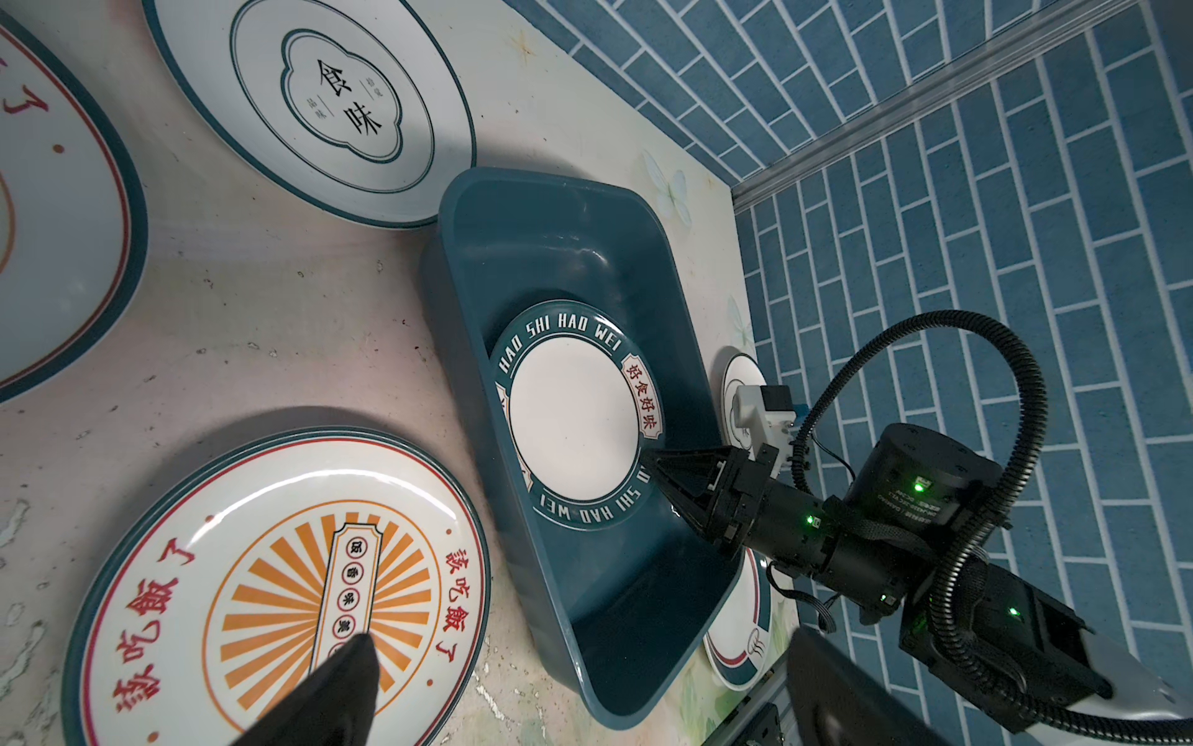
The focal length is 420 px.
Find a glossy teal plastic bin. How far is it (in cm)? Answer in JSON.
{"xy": [623, 592], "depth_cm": 38.7}
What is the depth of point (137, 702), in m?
0.175
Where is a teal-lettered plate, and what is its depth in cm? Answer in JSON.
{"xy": [573, 382], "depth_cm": 36.3}
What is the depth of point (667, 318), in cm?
41.8
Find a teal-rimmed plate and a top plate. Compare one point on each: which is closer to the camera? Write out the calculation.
Teal-rimmed plate: at (317, 539), depth ≈ 23.0 cm
Top plate: at (325, 86), depth ≈ 26.6 cm
Comparison: 23.0 < 26.6
Answer: teal-rimmed plate
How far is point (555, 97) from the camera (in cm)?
43.1
